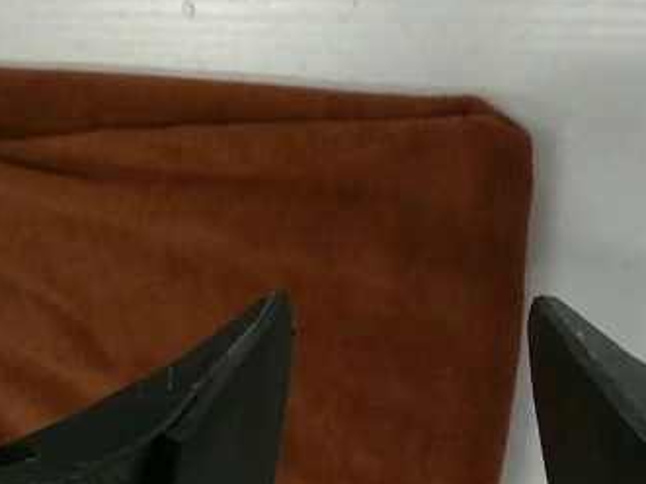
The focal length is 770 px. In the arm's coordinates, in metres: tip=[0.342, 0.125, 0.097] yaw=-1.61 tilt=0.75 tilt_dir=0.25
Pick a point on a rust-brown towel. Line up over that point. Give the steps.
Rust-brown towel: at (6, 241)
Spot straight below the gripper: (482, 240)
Error right in the picture ~ -0.161 m
Error up in the picture ~ -0.006 m
Picture right, in the arm's axes = (cos(yaw), sin(yaw)) = (cos(-1.61), sin(-1.61)) = (-0.039, -0.999)
Picture up, in the arm's axes = (-sin(yaw), cos(yaw)) = (0.999, -0.039)
Move = error right * picture right + error up * picture up = -0.161 * (-0.039, -0.999) + (-0.006) * (0.999, -0.039) = (0.000, 0.161) m
Target = tip + move = (0.342, 0.125) + (0.000, 0.161) = (0.342, 0.286) m
Length of the move = sqrt(0.000**2 + 0.161**2) = 0.161 m
Lined up already (within 0.02 m)? 0.161 >= 0.02, so no
